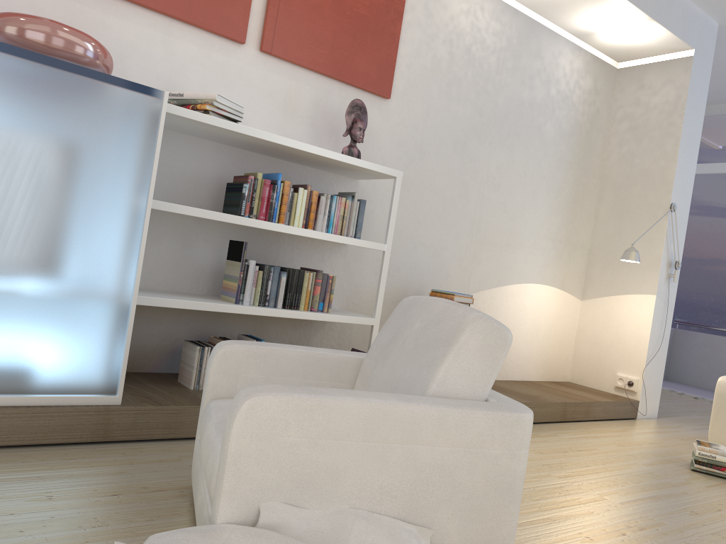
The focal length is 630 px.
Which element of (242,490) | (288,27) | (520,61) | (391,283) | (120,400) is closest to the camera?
(242,490)

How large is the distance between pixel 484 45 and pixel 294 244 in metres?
2.27

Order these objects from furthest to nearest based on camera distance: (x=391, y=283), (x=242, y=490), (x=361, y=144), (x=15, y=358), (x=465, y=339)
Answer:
1. (x=391, y=283)
2. (x=361, y=144)
3. (x=15, y=358)
4. (x=465, y=339)
5. (x=242, y=490)

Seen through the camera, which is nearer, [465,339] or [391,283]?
[465,339]

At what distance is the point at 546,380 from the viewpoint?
577cm

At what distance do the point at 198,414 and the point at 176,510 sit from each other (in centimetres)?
83

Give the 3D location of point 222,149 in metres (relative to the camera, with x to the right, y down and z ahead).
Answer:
(-0.82, -0.72, 3.66)

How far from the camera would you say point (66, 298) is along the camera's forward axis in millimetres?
2595

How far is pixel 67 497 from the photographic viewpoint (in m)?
2.13

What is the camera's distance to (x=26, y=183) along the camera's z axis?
8.09 ft

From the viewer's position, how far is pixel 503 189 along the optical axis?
5169mm

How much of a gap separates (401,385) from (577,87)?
14.8 feet

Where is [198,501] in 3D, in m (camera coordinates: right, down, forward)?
(-0.51, 0.72, 1.97)

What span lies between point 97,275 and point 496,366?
172cm

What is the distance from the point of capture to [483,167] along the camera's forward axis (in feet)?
16.4

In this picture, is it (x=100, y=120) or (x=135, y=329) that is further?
(x=135, y=329)

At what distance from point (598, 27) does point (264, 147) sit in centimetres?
336

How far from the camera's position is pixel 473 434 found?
1.77 metres

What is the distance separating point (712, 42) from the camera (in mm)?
5596

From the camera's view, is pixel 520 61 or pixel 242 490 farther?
pixel 520 61

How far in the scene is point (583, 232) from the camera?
5.91 metres

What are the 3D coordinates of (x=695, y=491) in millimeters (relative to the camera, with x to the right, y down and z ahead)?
(1816, 1197, 3430)

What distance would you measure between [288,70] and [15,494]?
9.04 ft
